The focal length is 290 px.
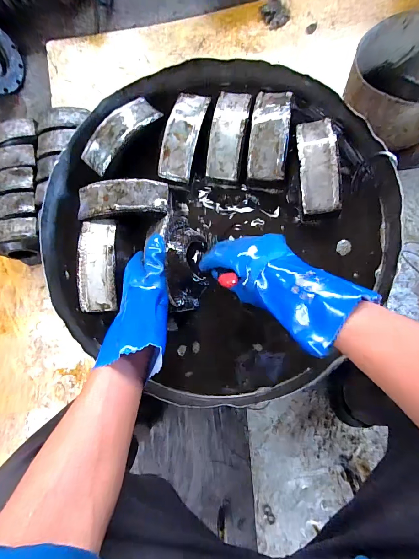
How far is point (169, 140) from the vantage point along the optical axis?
0.501 meters

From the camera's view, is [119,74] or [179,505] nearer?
[179,505]

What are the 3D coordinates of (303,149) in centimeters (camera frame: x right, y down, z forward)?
(14.9, -20.8, 46.9)

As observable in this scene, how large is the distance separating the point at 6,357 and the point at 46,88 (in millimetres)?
911

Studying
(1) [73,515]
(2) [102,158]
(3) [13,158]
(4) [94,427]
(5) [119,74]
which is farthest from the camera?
(5) [119,74]

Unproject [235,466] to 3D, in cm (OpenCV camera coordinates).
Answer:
(6.7, 47.5, 74.6)

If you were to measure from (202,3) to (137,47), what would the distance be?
0.848ft

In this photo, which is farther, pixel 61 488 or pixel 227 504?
pixel 227 504

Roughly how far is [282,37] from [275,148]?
0.770 m

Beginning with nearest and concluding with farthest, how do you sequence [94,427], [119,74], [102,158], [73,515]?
[73,515], [94,427], [102,158], [119,74]

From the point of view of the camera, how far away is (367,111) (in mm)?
759

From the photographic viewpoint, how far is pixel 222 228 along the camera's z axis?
52.1 cm

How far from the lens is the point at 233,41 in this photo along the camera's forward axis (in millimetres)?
983

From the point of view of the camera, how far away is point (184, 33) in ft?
3.281

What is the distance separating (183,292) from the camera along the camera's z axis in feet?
1.563

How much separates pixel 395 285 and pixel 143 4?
1.273 m

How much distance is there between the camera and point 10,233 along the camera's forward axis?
770 millimetres

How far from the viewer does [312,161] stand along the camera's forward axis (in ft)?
1.513

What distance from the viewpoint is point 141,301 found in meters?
0.405

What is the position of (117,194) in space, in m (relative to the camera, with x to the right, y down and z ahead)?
(-0.154, -0.143, 0.493)

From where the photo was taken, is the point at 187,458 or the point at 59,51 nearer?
the point at 187,458

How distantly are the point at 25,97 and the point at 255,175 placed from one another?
1019mm

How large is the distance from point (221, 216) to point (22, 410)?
0.840 m
